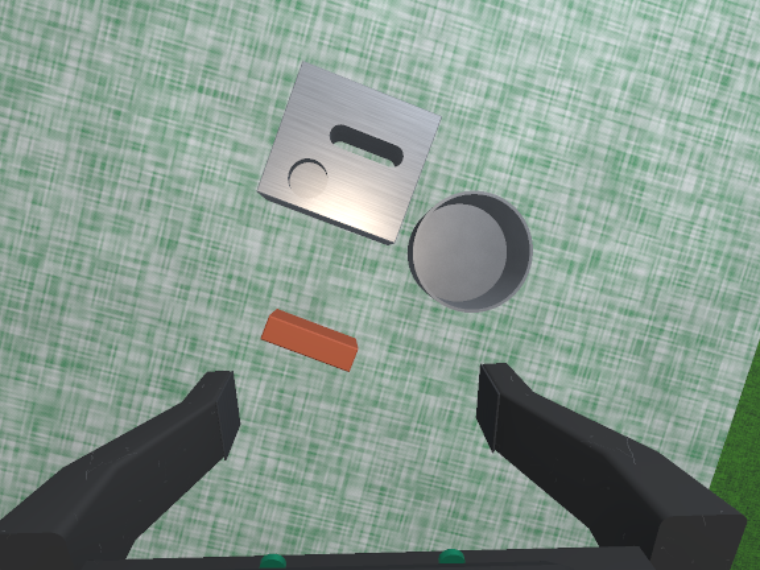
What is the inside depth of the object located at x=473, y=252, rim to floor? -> Approximately 2.8 centimetres
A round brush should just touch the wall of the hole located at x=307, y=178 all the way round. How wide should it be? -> Approximately 2.2 centimetres
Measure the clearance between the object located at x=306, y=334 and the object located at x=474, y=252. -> Approximately 5.1 centimetres
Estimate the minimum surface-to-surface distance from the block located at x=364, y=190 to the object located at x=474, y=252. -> Approximately 1.0 centimetres
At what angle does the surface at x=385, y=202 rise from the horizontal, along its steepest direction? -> Approximately 0 degrees
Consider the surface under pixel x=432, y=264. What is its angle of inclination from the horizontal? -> Approximately 0 degrees
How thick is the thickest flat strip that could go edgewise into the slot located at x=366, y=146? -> Approximately 1.2 centimetres
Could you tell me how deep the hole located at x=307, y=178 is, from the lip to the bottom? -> Approximately 0.9 centimetres
